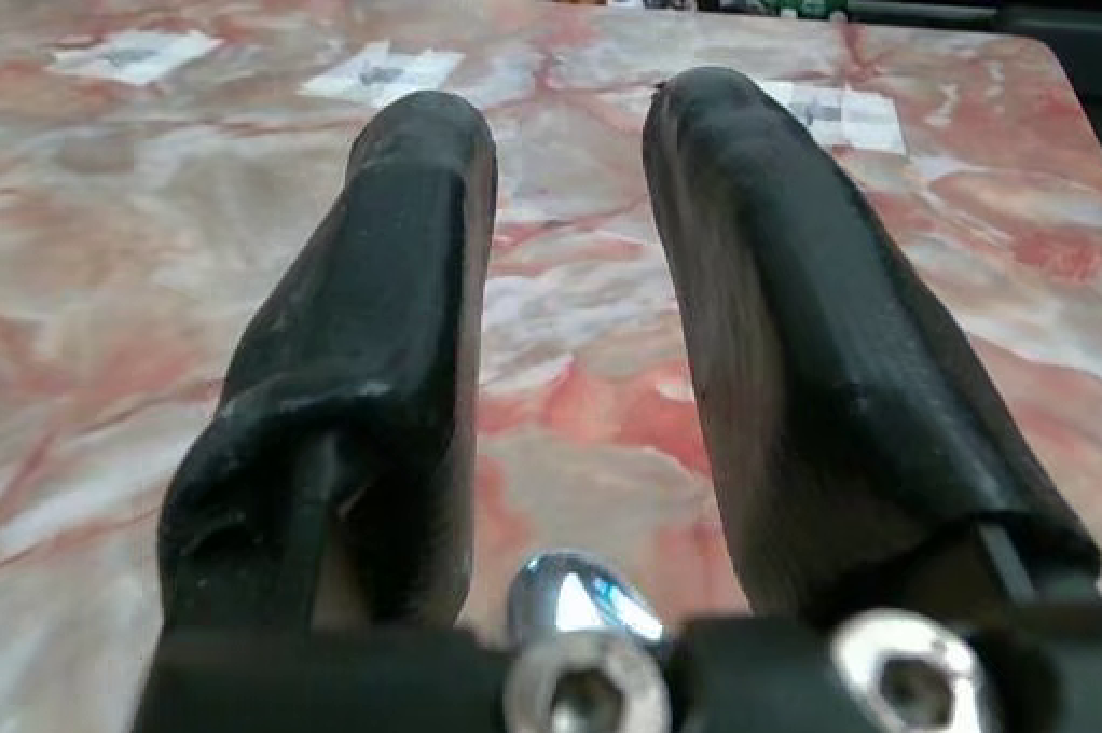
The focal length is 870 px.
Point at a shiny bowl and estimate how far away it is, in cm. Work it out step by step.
Location: (587, 600)
Endpoints: (507, 599), (643, 597)
Apparent span = √((643 - 507)² + (599 - 597)²) = 136 px
Actual span ≈ 3.9 cm
Depth = focal length · actual span / apparent span = 870 · 3.9 / 136 = 24.9 cm
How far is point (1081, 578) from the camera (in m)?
0.066
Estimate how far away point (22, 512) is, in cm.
28.5
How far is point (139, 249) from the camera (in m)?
0.431
